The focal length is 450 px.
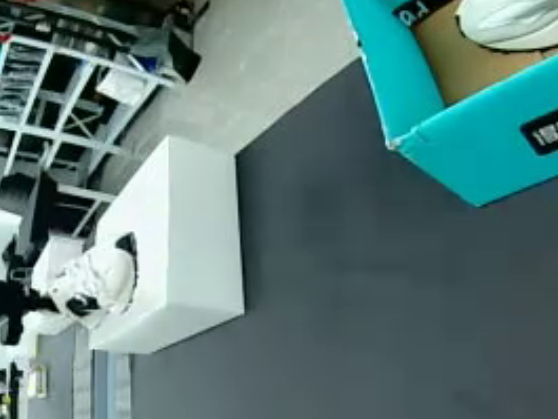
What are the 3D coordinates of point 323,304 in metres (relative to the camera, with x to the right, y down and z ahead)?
(0.058, 0.122, 0.565)

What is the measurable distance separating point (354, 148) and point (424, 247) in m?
0.185

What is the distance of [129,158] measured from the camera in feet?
12.870

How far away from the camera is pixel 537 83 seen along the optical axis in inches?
10.53

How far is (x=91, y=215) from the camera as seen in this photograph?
4.098 metres

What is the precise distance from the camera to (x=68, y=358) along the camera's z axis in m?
1.519

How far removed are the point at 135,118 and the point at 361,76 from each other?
12.569 ft

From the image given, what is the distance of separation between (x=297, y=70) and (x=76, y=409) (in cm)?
185.0

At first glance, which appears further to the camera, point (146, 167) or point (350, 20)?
point (146, 167)

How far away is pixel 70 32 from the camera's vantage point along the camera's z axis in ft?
9.206

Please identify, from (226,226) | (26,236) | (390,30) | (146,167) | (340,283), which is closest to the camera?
(390,30)

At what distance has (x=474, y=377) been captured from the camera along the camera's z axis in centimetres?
37.8

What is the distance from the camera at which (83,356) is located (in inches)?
53.68

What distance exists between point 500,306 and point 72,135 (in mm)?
4280

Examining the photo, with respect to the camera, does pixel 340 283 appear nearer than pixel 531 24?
No

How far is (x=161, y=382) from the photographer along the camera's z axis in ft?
2.793

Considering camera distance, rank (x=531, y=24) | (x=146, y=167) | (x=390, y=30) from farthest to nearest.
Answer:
1. (x=146, y=167)
2. (x=390, y=30)
3. (x=531, y=24)

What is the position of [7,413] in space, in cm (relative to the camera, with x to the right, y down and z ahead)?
(-240.2, 166.5, 304.4)

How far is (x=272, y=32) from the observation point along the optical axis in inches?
99.43

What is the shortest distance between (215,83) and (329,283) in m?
2.587

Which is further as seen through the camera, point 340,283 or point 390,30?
point 340,283

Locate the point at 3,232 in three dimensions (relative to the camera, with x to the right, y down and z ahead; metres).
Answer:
(-2.993, 0.088, 4.203)

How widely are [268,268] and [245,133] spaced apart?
6.107ft
